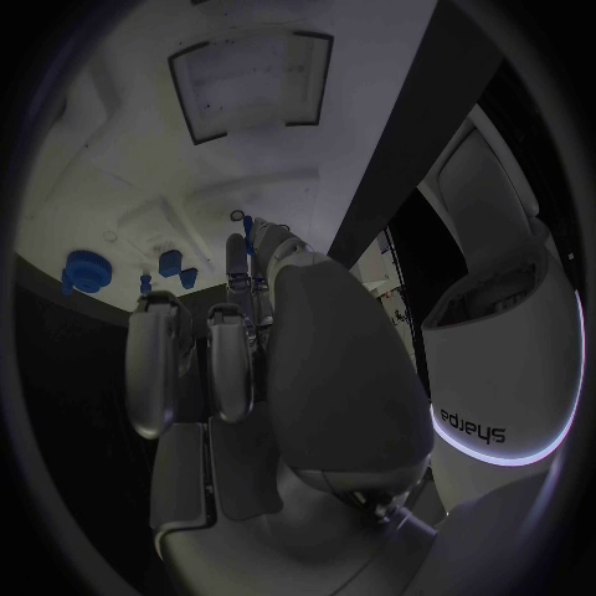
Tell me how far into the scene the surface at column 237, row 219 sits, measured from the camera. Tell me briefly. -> 137 millimetres, roughly.
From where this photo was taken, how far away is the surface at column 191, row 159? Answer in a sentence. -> I'd estimate 82 millimetres.
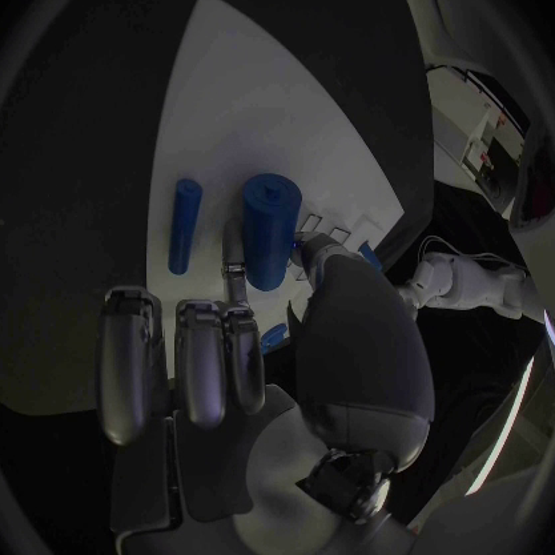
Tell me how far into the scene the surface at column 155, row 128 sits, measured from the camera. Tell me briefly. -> 61 millimetres, roughly.
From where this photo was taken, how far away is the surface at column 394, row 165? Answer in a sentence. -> I'd estimate 169 millimetres.
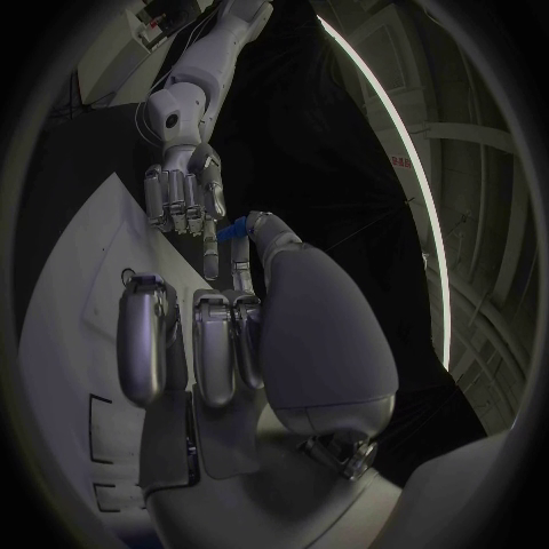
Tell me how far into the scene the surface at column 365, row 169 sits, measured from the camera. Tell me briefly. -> 792 millimetres, roughly.
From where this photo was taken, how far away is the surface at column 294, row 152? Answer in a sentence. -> I'd estimate 711 millimetres.
